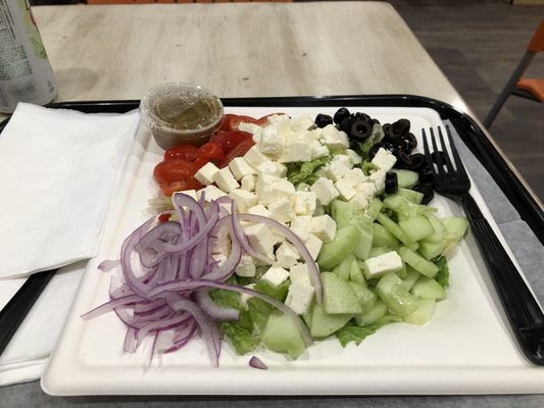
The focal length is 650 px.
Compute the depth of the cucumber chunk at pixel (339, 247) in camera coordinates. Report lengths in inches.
13.4 inches
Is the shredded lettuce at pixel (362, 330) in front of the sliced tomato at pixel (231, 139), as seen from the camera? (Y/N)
Y
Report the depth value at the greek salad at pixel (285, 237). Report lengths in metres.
0.343 metres
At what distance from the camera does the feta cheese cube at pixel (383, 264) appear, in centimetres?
33.6 centimetres
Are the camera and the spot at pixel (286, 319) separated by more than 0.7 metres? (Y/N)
N
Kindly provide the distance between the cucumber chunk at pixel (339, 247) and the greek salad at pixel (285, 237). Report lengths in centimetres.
2.9 centimetres
